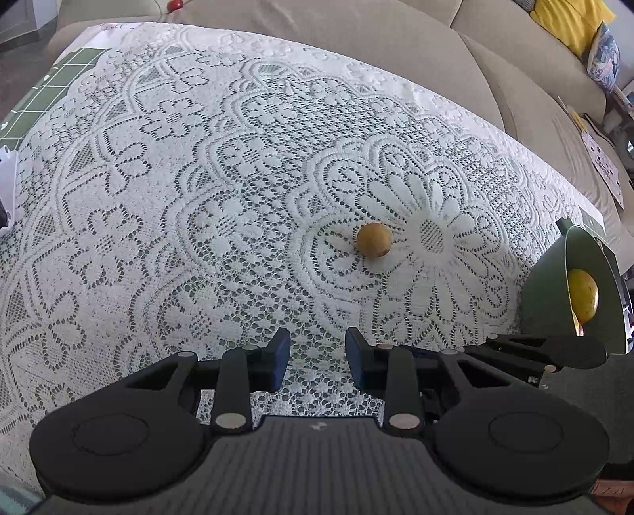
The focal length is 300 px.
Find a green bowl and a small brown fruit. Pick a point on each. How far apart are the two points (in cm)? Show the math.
Green bowl: pixel (547, 310), depth ≈ 20.6 cm
Small brown fruit: pixel (373, 238), depth ≈ 21.7 cm
Offset across the image ≈ 17.6 cm
Depth offset = 21.7 − 20.6 = 1.1 cm
Distance = √(offset across the image² + depth offset²) = √(17.6² + 1.1²) = 17.6 cm
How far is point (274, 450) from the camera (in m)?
0.052
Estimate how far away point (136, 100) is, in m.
0.232
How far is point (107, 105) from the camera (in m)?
0.219
